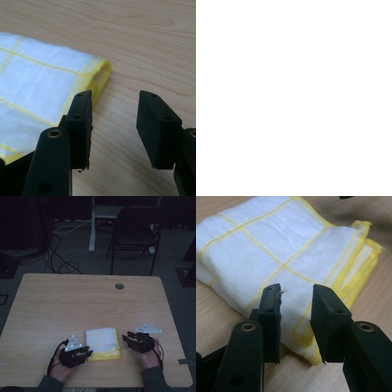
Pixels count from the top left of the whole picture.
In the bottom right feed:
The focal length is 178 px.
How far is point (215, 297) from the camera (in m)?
0.14
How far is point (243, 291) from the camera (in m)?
0.12
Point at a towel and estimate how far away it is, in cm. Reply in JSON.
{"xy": [278, 249], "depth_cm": 14.6}
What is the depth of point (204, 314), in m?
0.13
